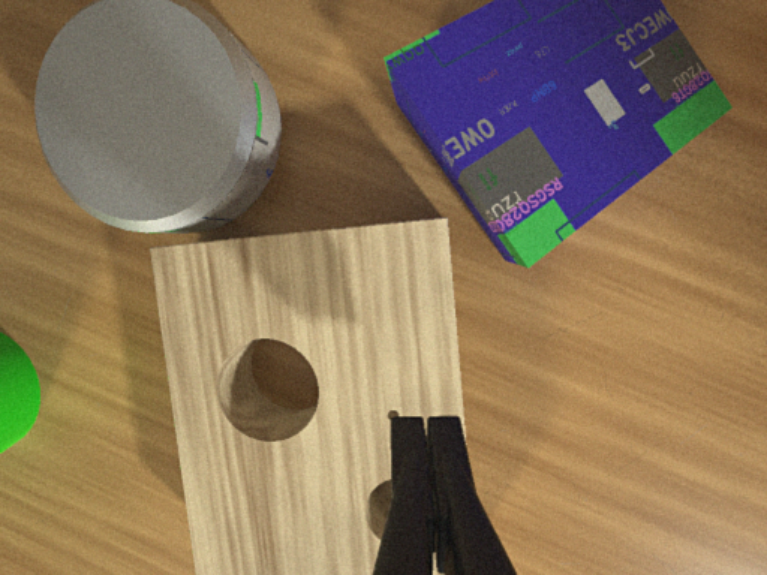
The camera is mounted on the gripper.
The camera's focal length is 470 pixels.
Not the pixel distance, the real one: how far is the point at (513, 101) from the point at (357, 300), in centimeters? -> 8.3cm
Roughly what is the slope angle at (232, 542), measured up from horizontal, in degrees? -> 0 deg
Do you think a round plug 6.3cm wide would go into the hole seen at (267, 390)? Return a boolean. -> false
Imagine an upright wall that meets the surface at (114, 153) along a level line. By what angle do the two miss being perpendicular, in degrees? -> 0 deg
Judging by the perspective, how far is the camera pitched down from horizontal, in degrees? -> 81 deg
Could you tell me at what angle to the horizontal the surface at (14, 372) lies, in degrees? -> 81 deg
